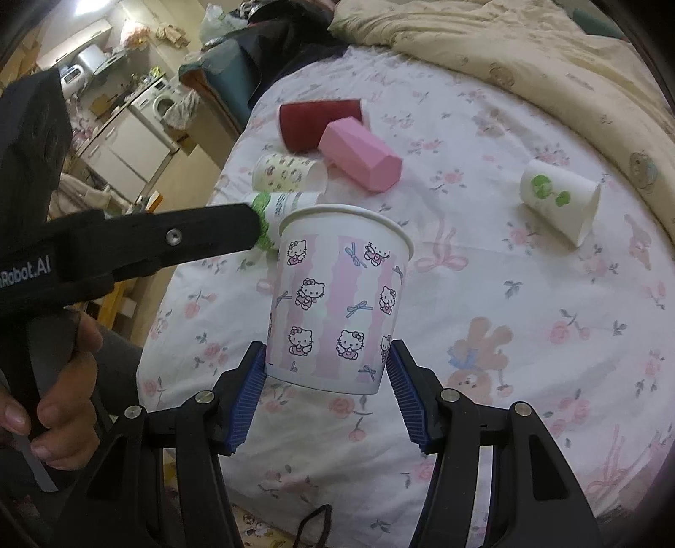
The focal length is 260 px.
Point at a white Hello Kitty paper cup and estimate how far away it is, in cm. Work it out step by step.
Location: (343, 257)
Edge pixels: (324, 389), (351, 206)
Size in pixels = sqrt((351 - 324)^2 + (389 - 206)^2) = 185 px
True size ≈ 7.1 cm
Depth = focal length * true size / size in pixels = 260 * 7.1 / 185 = 10.0 cm
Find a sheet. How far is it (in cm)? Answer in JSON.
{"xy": [511, 315], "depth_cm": 17.6}
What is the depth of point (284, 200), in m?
0.240
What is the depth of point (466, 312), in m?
0.193
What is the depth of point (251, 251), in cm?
30.7
